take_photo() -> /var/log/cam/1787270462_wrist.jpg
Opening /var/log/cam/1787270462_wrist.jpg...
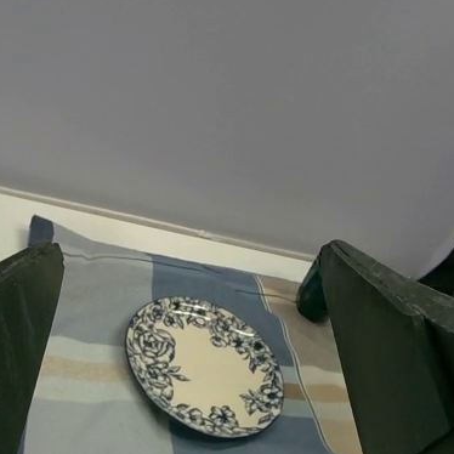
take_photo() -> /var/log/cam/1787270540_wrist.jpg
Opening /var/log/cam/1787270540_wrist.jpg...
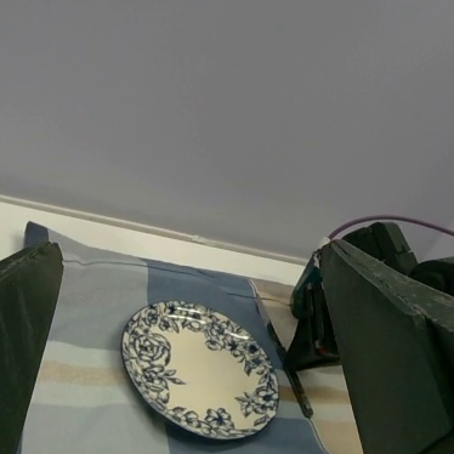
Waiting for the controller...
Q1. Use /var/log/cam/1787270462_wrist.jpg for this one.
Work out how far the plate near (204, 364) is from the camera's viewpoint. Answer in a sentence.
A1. Its depth is about 61 cm.

